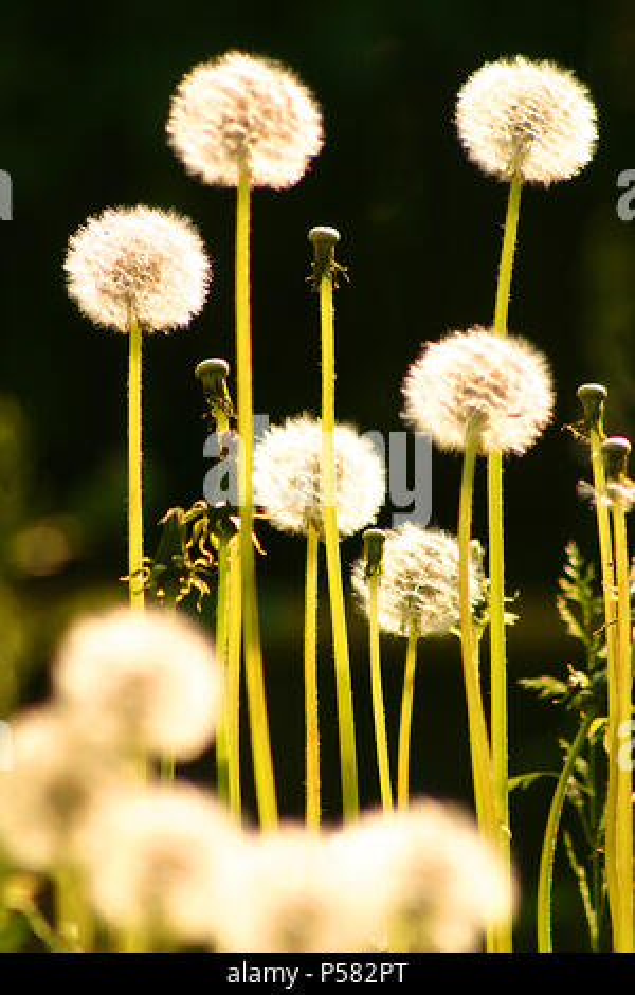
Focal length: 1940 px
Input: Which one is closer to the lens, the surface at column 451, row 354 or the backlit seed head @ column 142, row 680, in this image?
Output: the backlit seed head @ column 142, row 680
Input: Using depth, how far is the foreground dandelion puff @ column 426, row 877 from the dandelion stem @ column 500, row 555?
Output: 8.9 inches
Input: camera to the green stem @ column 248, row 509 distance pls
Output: 24.4 inches
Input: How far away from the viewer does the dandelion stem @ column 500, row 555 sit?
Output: 26.3 inches
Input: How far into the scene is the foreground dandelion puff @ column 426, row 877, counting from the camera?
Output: 18.0 inches
